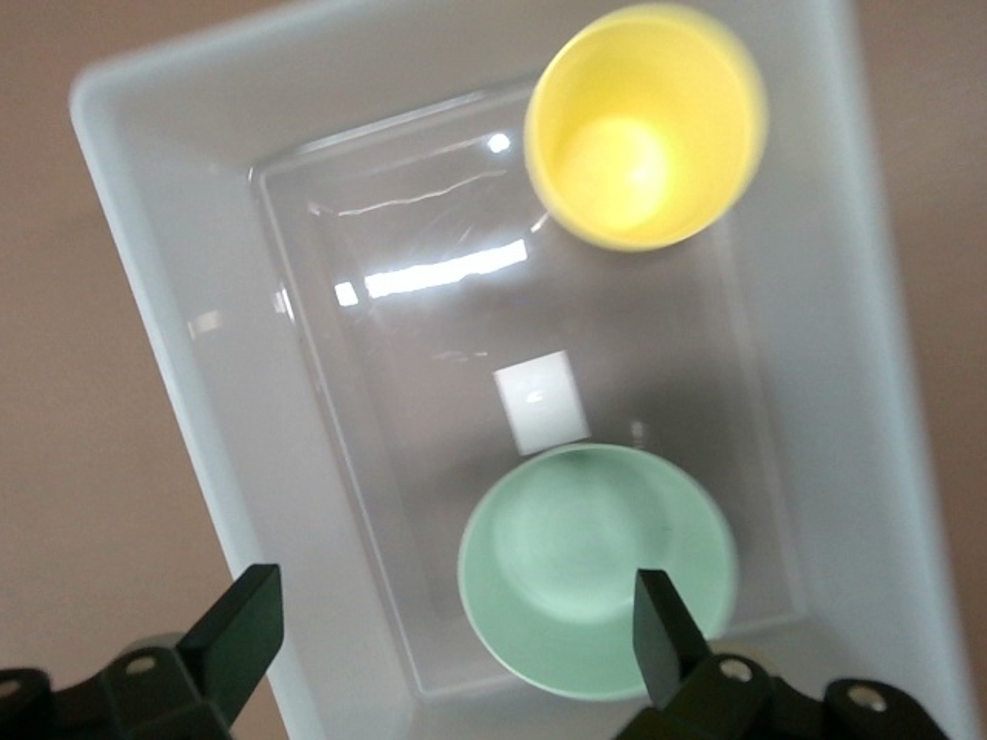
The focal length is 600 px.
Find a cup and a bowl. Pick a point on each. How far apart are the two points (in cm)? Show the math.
Cup: at (646, 127), depth ≈ 27.3 cm
Bowl: at (600, 569), depth ≈ 30.4 cm
Difference in the image plane ≈ 21.3 cm
Depth difference = 30.4 - 27.3 = 3.1 cm
Straight-line distance = √(difference in the image plane² + depth difference²) = √(21.3² + 3.1²) = 21.5 cm
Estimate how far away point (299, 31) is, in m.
0.19
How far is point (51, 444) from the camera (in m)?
0.31
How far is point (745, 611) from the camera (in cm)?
30.1
